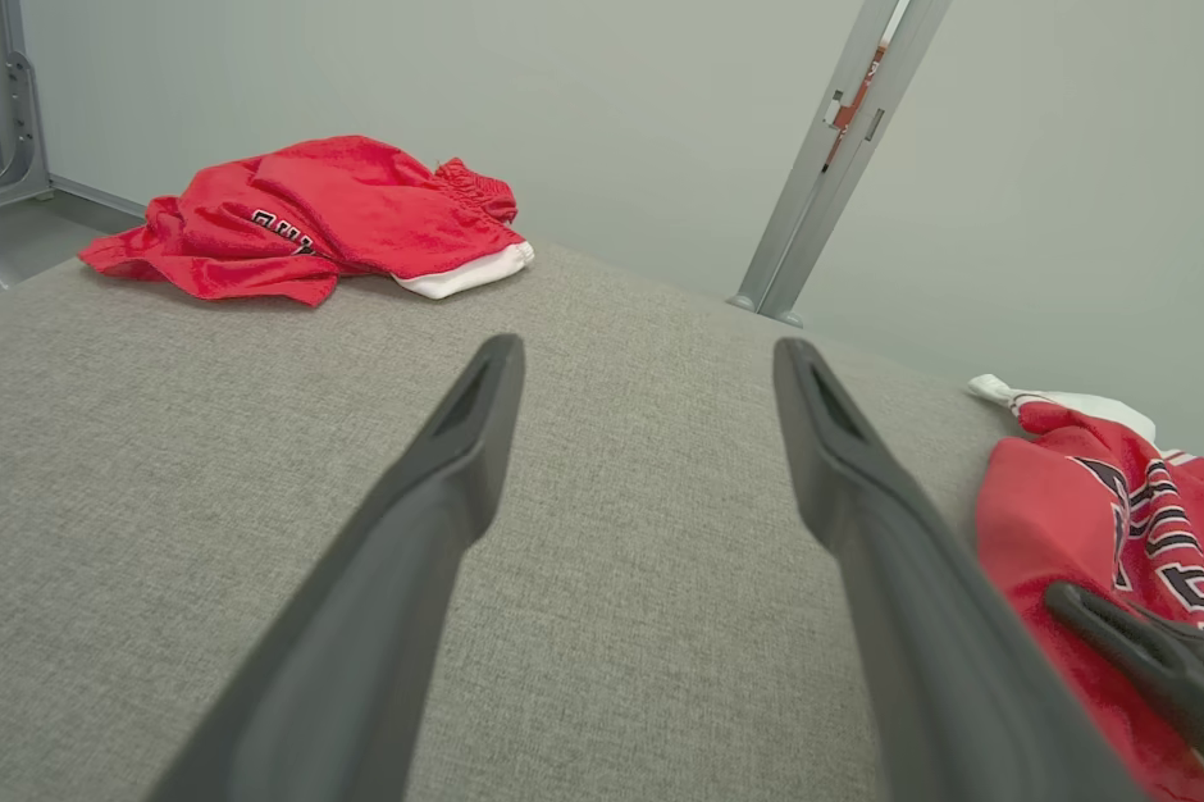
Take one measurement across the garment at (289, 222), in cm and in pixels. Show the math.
Physical span ~ 24.4 cm
Endpoints: (120, 233), (516, 209)
Span in the image = sqrt((516 - 120)**2 + (233 - 209)**2) = 397 px
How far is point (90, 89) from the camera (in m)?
0.79
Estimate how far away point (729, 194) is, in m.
0.73
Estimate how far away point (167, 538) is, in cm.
19.8
